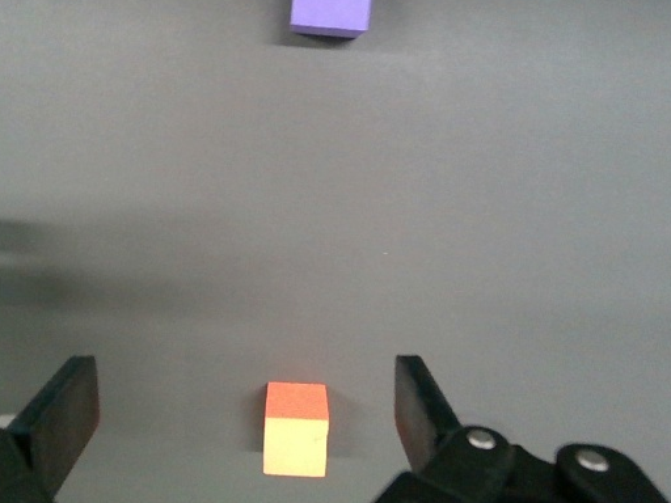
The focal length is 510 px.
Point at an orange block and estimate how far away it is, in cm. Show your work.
Position in the image: (296, 428)
Edge pixels: (265, 428), (328, 431)
Apparent size = √((328 - 265)² + (431 - 428)²) = 63 px
Real size ≈ 5.9 cm
Depth = focal length · real size / apparent size = 510 · 5.9 / 63 = 47.8 cm
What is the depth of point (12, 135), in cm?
49.2
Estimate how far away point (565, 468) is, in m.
0.095
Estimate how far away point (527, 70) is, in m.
0.461
